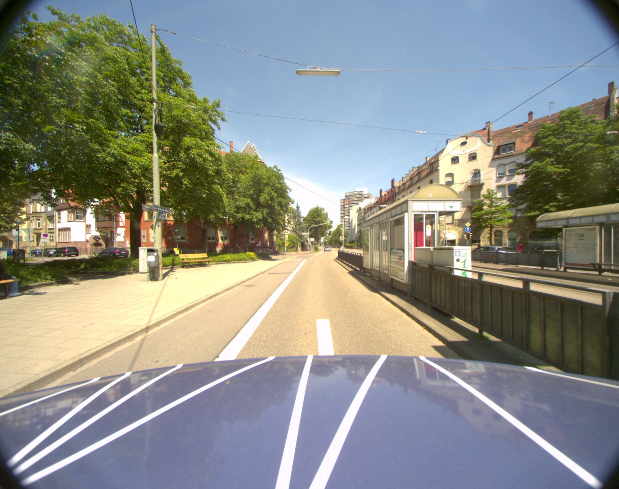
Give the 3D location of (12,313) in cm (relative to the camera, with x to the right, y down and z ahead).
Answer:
(-665, 148, 484)

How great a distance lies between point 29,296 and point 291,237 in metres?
45.7

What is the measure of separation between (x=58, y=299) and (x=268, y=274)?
826cm

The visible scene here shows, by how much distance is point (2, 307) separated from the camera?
17.0 feet

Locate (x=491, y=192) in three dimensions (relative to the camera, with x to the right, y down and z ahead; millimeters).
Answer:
(26374, -7907, 31790)

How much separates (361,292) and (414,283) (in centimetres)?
251

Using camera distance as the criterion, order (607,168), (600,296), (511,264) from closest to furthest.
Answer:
(600,296)
(511,264)
(607,168)

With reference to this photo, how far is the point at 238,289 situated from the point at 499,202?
42213 mm

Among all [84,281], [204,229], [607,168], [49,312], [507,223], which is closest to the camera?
[49,312]

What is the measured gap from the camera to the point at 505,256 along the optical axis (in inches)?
545

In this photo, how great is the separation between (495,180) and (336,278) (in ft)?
127

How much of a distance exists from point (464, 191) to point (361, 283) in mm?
38499

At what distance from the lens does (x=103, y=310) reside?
5299 mm

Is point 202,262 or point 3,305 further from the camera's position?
point 202,262

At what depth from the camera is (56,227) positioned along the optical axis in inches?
1711

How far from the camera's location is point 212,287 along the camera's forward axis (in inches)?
327

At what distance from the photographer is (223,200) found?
684 inches

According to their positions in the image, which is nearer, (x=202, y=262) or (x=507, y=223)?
(x=202, y=262)

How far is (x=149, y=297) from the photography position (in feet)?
21.6

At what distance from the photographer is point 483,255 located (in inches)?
618

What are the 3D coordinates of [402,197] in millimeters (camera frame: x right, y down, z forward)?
(23473, -12732, 55592)

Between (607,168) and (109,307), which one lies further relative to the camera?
(607,168)

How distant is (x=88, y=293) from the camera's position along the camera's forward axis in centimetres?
681
